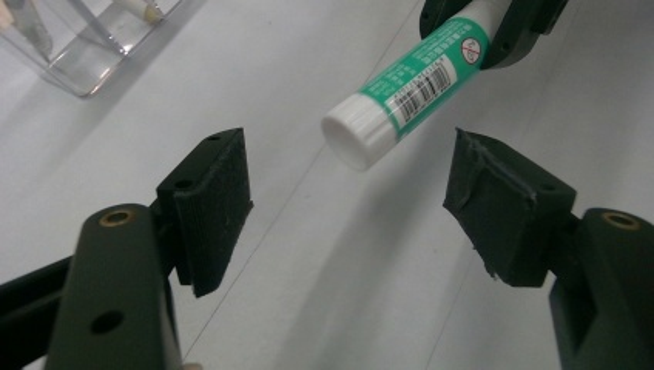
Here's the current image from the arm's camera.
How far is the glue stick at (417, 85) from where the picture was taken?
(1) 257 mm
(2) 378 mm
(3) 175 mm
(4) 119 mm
(4)
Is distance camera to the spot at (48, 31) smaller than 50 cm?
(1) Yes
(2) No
(1)
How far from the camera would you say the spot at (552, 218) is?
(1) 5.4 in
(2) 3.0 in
(2)
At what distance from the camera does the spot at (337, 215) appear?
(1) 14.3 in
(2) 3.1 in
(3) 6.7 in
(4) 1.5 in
(3)
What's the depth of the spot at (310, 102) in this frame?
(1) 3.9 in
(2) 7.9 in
(2)
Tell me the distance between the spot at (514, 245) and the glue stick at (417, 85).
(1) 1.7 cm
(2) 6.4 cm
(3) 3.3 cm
(2)
